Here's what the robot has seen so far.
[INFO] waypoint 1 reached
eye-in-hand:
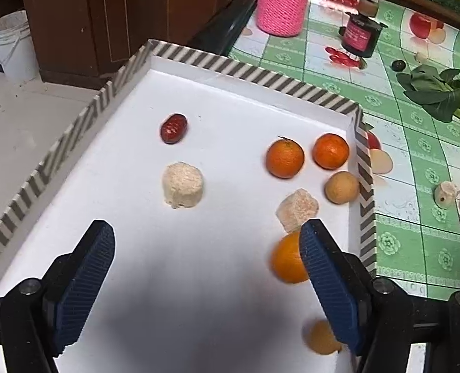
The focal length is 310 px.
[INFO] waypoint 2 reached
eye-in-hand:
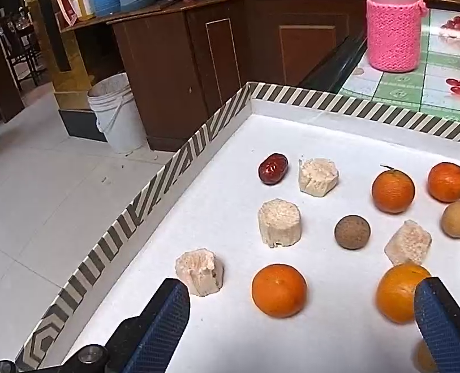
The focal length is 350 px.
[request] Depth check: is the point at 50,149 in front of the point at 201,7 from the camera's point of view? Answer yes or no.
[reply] No.
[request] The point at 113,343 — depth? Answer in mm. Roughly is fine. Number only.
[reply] 81
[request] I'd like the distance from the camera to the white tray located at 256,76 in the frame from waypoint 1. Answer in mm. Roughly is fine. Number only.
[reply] 278
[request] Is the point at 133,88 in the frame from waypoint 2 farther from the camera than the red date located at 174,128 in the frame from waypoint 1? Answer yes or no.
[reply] Yes.
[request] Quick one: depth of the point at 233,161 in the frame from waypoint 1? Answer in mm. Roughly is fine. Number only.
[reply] 247
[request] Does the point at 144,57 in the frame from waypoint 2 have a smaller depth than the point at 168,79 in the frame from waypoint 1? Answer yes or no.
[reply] No.
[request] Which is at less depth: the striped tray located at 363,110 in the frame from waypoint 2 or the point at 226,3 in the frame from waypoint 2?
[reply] striped tray located at 363,110 in the frame from waypoint 2
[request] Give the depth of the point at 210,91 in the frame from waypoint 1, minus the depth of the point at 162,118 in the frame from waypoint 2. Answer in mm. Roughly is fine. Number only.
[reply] -1354
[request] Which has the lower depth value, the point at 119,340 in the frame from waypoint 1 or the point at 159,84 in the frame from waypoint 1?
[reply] point at 119,340 in the frame from waypoint 1
